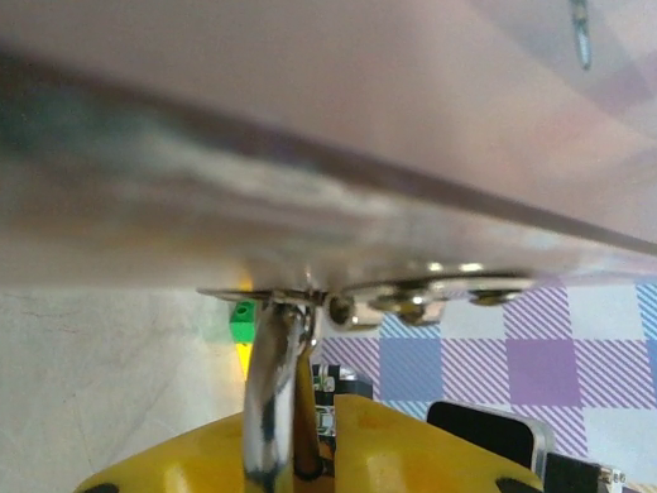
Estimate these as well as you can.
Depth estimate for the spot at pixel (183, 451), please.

6.9 centimeters

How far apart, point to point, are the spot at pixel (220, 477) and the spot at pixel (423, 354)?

68.5 centimeters

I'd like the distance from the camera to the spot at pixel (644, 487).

63.7 centimeters

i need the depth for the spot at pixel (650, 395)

66.7 centimeters

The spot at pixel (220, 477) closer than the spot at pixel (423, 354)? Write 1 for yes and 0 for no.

1

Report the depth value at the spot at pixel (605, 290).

71.5 centimeters

